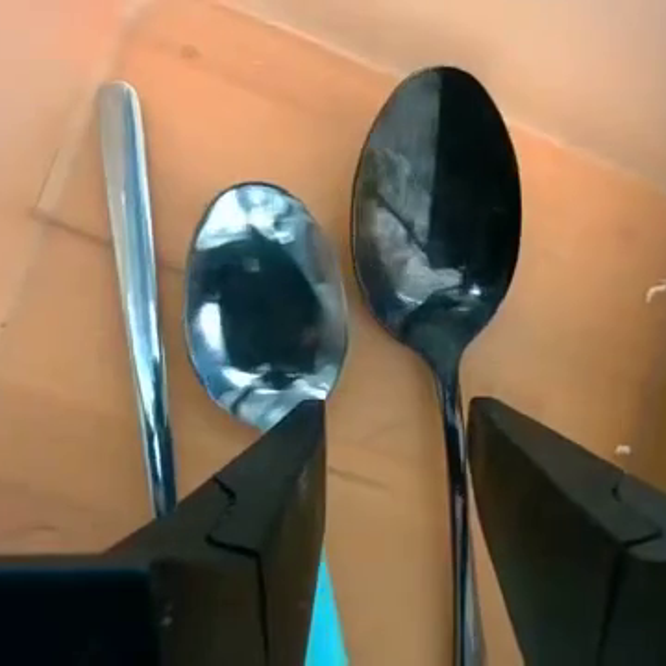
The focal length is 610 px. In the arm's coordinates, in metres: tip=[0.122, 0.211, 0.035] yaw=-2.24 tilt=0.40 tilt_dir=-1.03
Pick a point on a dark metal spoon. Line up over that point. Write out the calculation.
Dark metal spoon: pixel (435, 206)
Going straight down, the gripper lands at: (367, 404)
Error right in the image ≈ 0.013 m
Error up in the image ≈ 0.047 m
Image right, in the arm's axes = (cos(yaw), sin(yaw)) = (cos(-2.24), sin(-2.24)) = (-0.620, -0.784)
Image up, in the arm's axes = (-sin(yaw), cos(yaw)) = (0.784, -0.620)
Move = error right × image right + error up × image up = 0.013 × (-0.620, -0.784) + 0.047 × (0.784, -0.620) = (0.029, -0.039) m
Target = tip + move = (0.122, 0.211) + (0.029, -0.039) = (0.151, 0.172) m
Distance to move = √(0.029² + (-0.039)²) = 0.049 m
Lined up before the move (within 0.02 m)? 0.049 ≥ 0.02, so no
